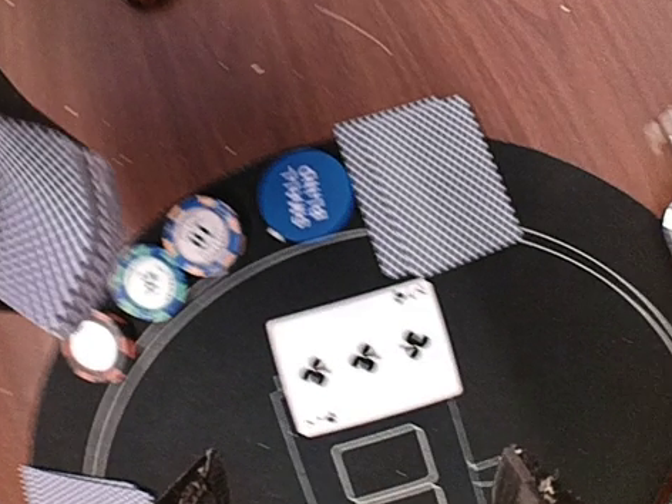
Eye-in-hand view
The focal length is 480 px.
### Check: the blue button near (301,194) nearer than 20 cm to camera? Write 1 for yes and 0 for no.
0

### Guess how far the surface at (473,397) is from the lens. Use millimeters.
Relative to the camera, the surface at (473,397) sits at a depth of 237 mm.

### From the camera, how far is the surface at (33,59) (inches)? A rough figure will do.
The camera is separated from the surface at (33,59) by 11 in.

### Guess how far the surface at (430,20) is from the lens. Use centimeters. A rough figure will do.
The estimated depth of the surface at (430,20) from the camera is 26 cm.

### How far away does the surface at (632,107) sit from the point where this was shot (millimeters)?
The z-distance from the camera to the surface at (632,107) is 252 mm.

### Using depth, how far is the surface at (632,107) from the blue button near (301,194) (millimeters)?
The direct distance between the surface at (632,107) and the blue button near (301,194) works out to 211 mm.

